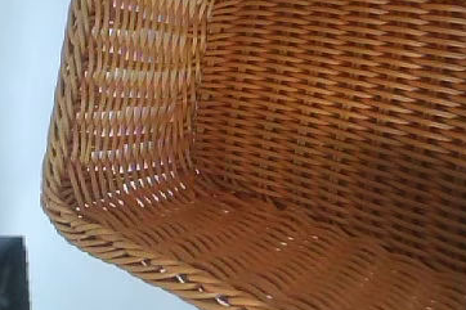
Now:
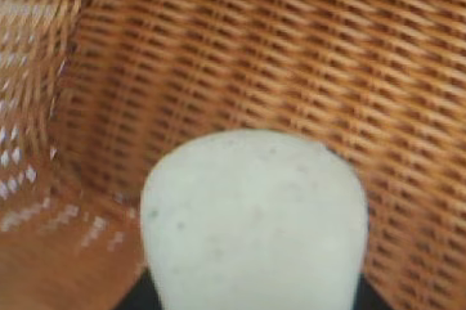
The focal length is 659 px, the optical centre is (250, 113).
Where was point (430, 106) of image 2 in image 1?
[433, 82]
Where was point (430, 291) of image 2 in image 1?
[457, 223]
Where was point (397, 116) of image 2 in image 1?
[412, 95]
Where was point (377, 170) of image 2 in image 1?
[404, 138]
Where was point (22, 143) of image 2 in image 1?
[175, 166]
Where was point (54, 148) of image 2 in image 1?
[197, 168]
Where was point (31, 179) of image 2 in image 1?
[183, 187]
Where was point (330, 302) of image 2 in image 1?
moved
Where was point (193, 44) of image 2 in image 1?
[271, 76]
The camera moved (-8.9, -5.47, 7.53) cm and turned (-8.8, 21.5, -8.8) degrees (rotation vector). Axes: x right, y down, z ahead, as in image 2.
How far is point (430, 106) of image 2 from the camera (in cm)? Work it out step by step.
Match in image 1: (433, 82)
Lens distortion: small
With the camera's turn undone = (433, 82) rotated by (8.8, -21.5, 8.8) degrees = (193, -10)
Parallax in x = 193 - 430 = -237 px
Pixels from centre = 193 - 250 = -57 px
Depth = (focal length · move right - pixels from centre · move ahead) / parallax = (659 · (-8.9) - (-57) · 7.53) / (-237) = (-5865.1 - (-429.21)) / (-237) = -5435.89 / (-237) = 22.9 cm
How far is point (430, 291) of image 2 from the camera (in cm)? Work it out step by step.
Match in image 1: (457, 223)
Lens distortion: small
With the camera's turn undone = (457, 223) rotated by (8.8, -21.5, 8.8) degrees = (192, 128)
Parallax in x = 192 - 430 = -238 px
Pixels from centre = 192 - 250 = -58 px
Depth = (focal length · move right - pixels from centre · move ahead) / parallax = (659 · (-8.9) - (-58) · 7.53) / (-238) = (-5865.1 - (-436.74)) / (-238) = -5428.36 / (-238) = 22.8 cm
